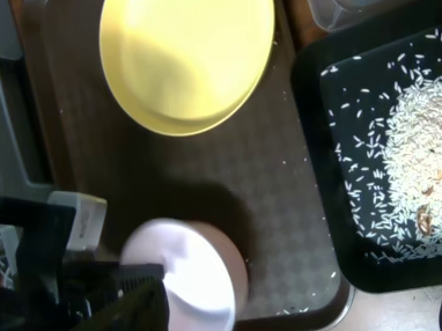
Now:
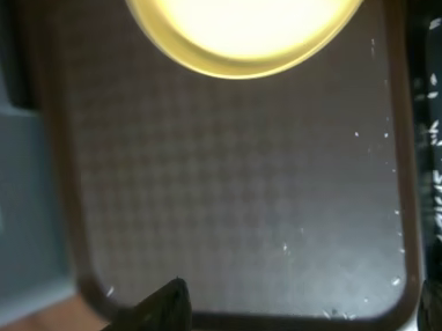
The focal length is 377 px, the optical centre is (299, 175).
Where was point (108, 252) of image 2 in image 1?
hidden
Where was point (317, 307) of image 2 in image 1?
[278, 307]
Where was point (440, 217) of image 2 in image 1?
[355, 216]
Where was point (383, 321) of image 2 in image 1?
[329, 309]
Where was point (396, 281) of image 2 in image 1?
[333, 274]
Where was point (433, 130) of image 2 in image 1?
[337, 150]
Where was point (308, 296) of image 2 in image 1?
[270, 299]
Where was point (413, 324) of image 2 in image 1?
[350, 308]
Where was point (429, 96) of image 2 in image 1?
[330, 125]
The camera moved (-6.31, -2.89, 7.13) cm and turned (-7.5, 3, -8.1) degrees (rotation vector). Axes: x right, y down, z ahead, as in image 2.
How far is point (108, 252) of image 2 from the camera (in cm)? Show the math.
Same point in image 1: hidden, so can't triangulate
Estimated depth ≈ 33.0 cm
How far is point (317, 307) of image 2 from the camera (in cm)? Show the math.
Same point in image 1: (278, 307)
Lens distortion: small
Without the rotation = (278, 307) rotated by (7.5, -3, 8.1) degrees = (245, 249)
Disparity in x = 245 - 317 = -72 px
Pixels from centre = 245 - 299 = -54 px
Depth = (focal length · move right - pixels from centre · move ahead) / disparity = (377 · (-6.31) - (-54) · 7.13) / (-72) = (-2378.87 - (-385.02)) / (-72) = -1993.85 / (-72) = 27.7 cm
